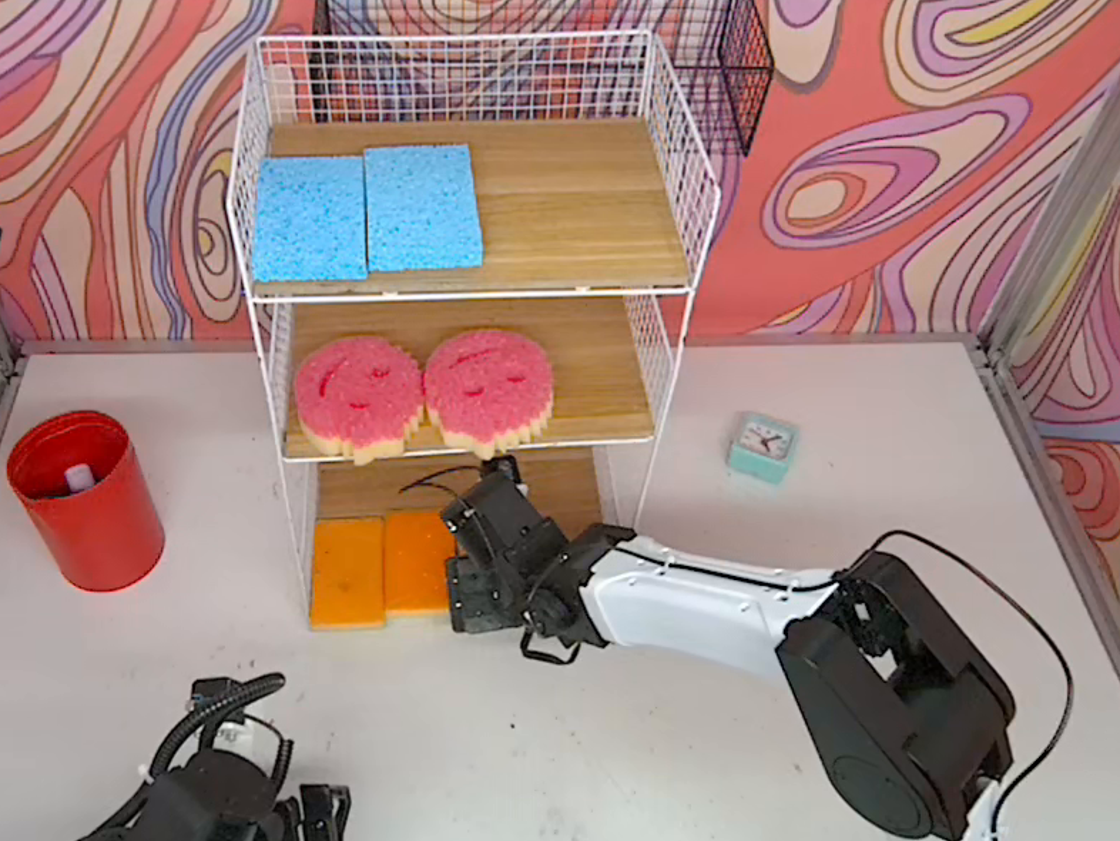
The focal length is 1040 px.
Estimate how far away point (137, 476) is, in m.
1.015
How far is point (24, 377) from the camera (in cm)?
121.3
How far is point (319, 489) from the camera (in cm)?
107.2
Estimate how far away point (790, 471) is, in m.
1.113
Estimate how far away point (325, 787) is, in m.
0.707
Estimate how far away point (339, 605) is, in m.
0.985
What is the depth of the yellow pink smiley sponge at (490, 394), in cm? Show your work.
Actual size ≈ 10.0 cm
Edges: (425, 394), (555, 394)
Apparent size = 555 - 425 = 130 px
Depth = focal length × actual size / apparent size = 1040 × 10.0 / 130 = 80.0 cm
